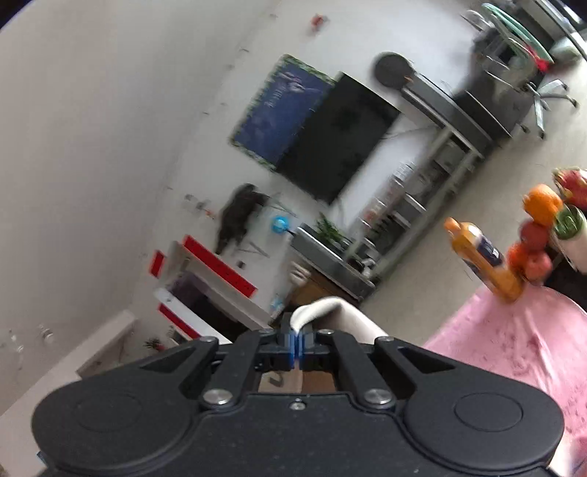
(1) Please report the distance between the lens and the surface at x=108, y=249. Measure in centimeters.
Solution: Roughly 240.0 cm
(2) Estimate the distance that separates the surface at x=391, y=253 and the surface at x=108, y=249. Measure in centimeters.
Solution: Roughly 288.5 cm
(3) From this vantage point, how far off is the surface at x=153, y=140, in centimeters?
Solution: Roughly 208.3 cm
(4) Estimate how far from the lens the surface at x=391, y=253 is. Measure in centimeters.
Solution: Roughly 244.3 cm
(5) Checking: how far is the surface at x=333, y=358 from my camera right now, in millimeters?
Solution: Roughly 93 mm
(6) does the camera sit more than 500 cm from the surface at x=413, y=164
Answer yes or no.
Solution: No
